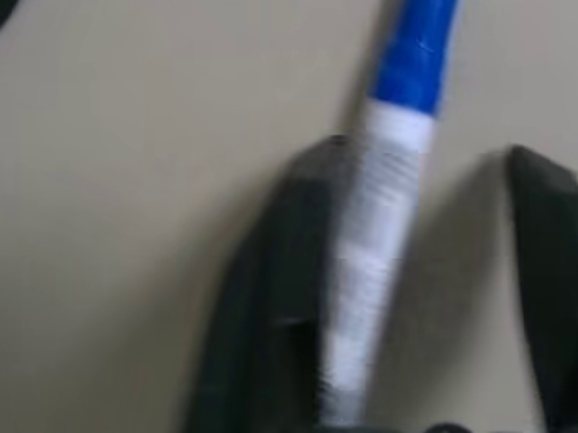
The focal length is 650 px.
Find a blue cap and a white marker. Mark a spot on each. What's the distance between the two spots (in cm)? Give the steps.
Blue cap: at (415, 56), depth ≈ 13.8 cm
White marker: at (392, 142), depth ≈ 13.5 cm
Offset in the image plane ≈ 1.9 cm
Depth offset = 13.8 - 13.5 = 0.3 cm
Total distance = sqrt(offset in the image plane^2 + depth offset^2) = sqrt(1.9^2 + 0.3^2) = 1.9 cm
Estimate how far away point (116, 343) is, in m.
0.156
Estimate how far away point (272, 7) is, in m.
0.151
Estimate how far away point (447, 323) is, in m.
0.149
